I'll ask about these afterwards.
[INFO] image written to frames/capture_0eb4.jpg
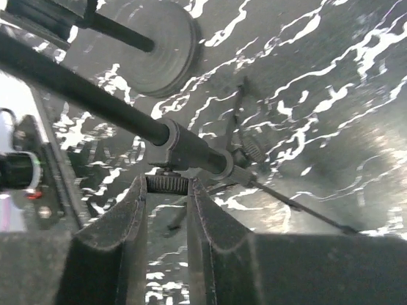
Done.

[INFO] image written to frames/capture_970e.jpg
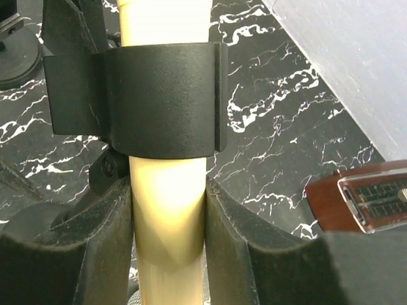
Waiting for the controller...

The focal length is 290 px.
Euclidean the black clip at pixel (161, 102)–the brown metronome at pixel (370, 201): 38.8 cm
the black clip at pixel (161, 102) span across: 3.9 cm
